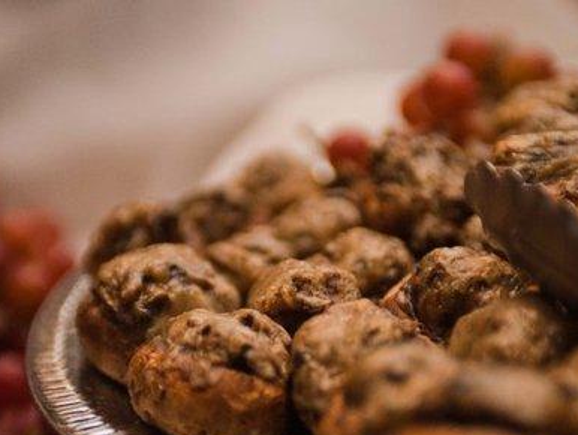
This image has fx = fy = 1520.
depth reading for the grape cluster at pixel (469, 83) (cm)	58.1
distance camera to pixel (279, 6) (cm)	77.3
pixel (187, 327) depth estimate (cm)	39.3
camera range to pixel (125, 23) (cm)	70.7
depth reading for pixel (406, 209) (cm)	44.4
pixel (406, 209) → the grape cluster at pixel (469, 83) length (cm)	15.1
